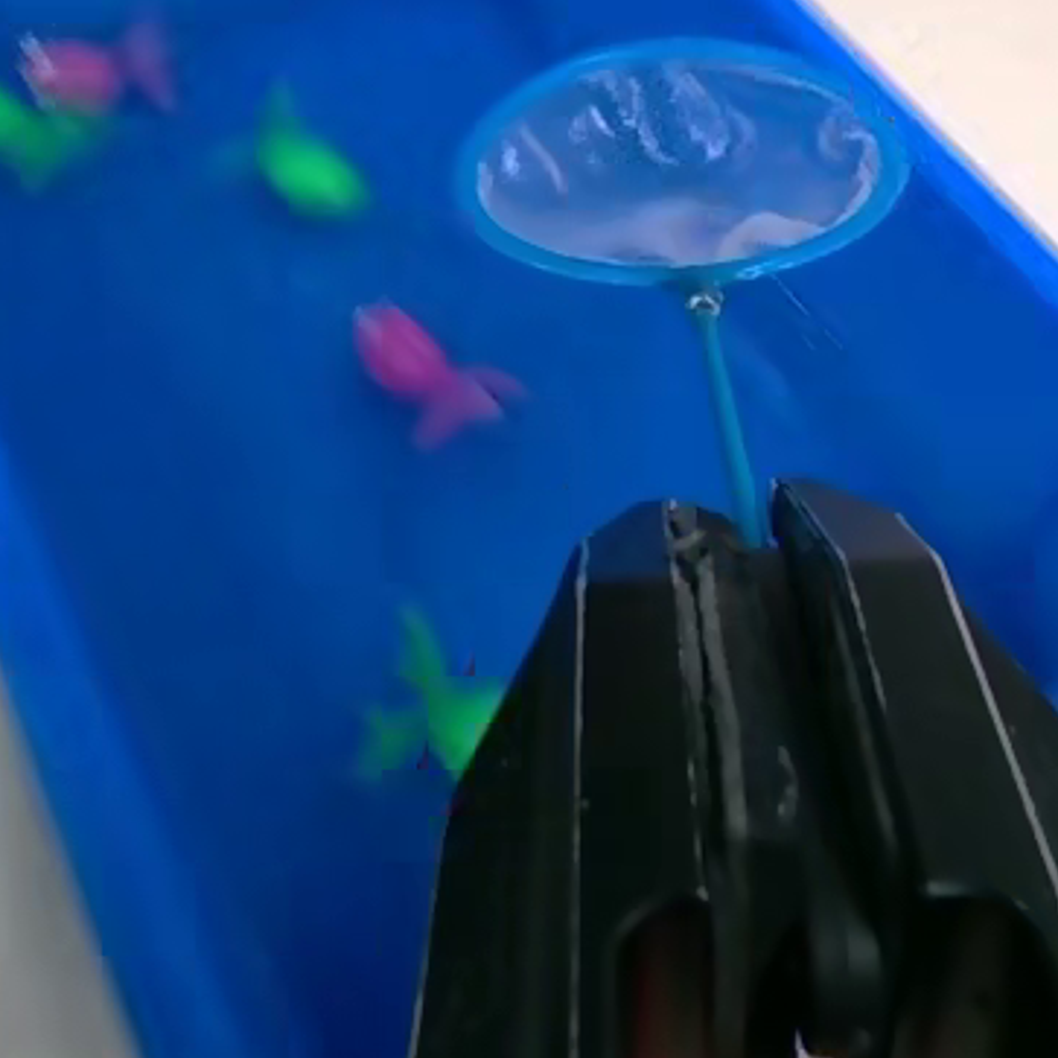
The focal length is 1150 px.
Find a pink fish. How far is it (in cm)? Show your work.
Position in the image: (459, 397)
Endpoints: (353, 343), (480, 421)
Size in pixels = √((480 - 353)² + (421 - 343)²) = 149 px
Actual size ≈ 3.2 cm
Depth = focal length × actual size / size in pixels = 1150 × 3.2 / 149 = 24.7 cm
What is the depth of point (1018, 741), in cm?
6.3
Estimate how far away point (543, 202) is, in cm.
20.3
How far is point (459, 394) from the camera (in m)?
0.246
